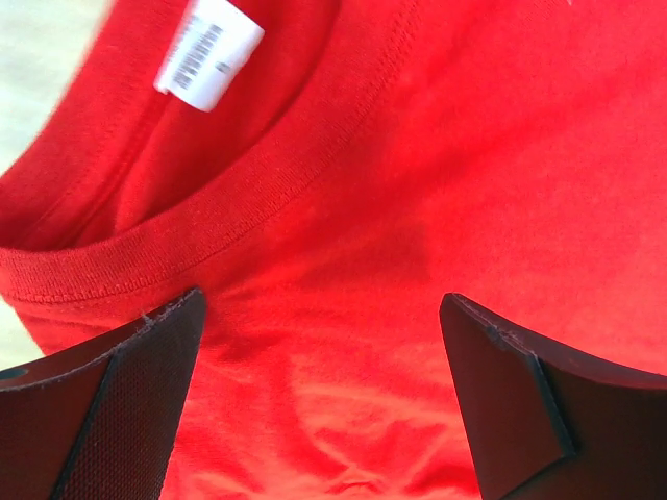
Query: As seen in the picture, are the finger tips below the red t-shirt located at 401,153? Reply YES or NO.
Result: YES
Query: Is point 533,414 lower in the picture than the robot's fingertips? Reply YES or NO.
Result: YES
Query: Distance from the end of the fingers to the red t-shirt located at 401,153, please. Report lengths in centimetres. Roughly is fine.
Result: about 6 cm
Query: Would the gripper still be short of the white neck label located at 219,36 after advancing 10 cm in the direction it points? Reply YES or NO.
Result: NO
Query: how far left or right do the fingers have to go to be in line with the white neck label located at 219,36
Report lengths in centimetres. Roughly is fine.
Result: 3 cm left
